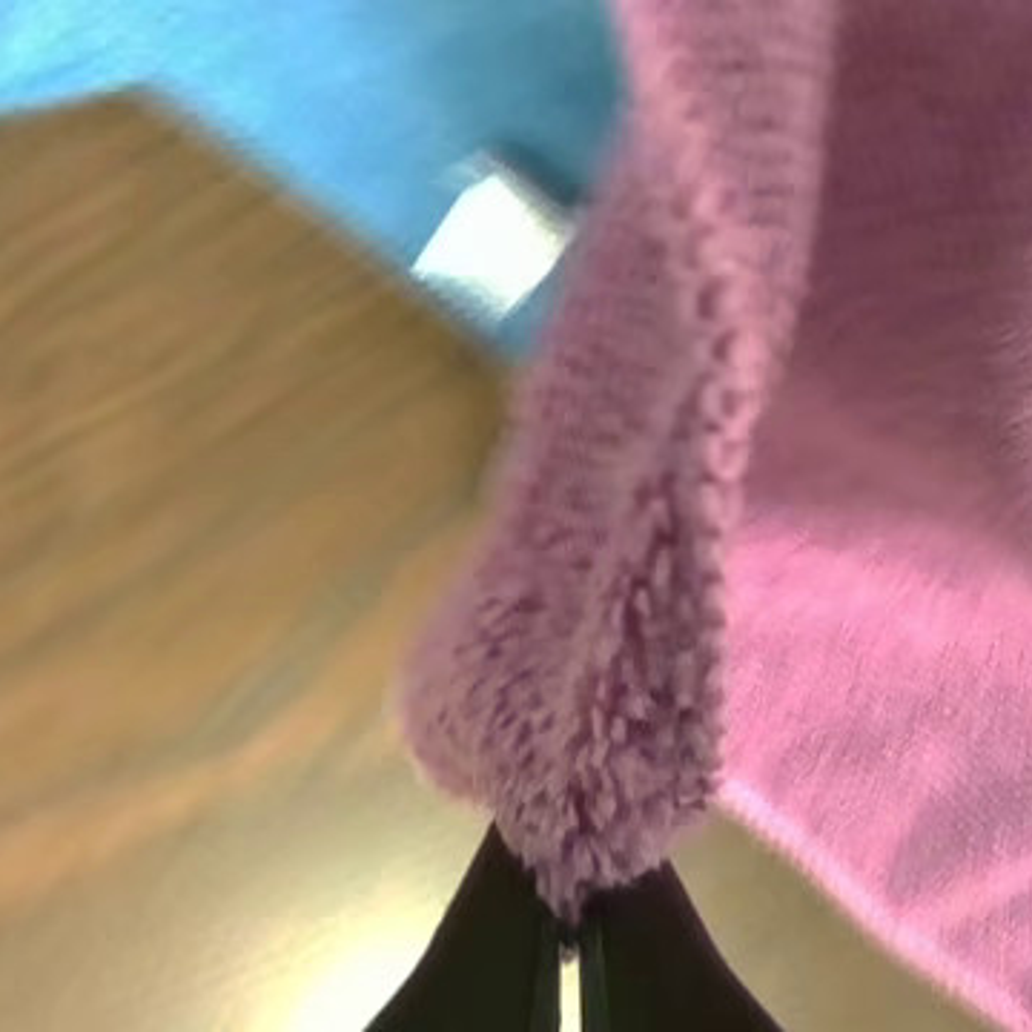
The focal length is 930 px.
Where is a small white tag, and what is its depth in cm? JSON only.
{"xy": [491, 253], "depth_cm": 17.5}
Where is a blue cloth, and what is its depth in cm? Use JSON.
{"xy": [356, 90], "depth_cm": 17.0}
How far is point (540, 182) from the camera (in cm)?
16.7
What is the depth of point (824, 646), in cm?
17.6
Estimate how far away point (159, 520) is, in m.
0.191
